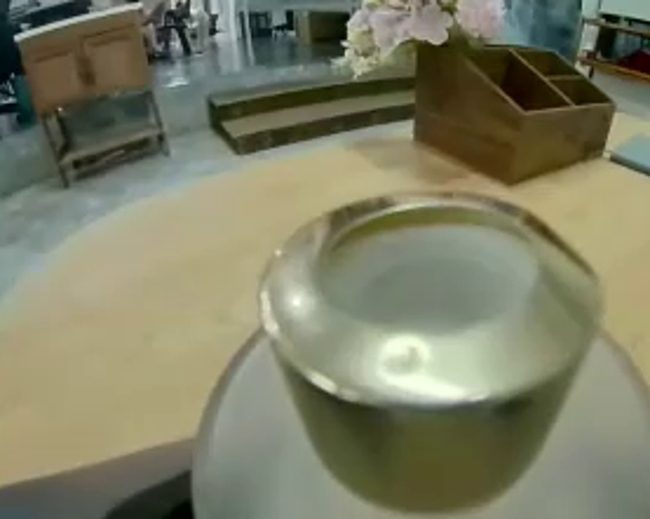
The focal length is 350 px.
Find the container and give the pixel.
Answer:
(430, 423)

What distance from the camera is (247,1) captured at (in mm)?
2301

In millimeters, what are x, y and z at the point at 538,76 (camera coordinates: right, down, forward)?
(219, -198, 302)

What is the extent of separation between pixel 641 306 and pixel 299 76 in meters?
2.274

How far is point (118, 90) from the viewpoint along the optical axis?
153.7 centimetres

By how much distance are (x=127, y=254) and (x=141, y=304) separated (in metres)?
0.066

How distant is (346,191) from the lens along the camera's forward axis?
12.22 inches

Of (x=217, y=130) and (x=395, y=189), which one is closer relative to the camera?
(x=395, y=189)

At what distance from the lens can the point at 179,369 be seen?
179 mm

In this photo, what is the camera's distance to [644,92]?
125.0cm

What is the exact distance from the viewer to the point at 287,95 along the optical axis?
1895 millimetres

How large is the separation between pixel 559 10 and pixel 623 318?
6.426 feet

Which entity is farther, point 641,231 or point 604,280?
point 641,231

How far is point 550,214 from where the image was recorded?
0.815ft

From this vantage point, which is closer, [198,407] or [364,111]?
[198,407]

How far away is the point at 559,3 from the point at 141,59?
204.5 cm

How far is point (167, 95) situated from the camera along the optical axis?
6.346 feet

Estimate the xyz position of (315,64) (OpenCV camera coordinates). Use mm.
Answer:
(-102, -1240, 2116)
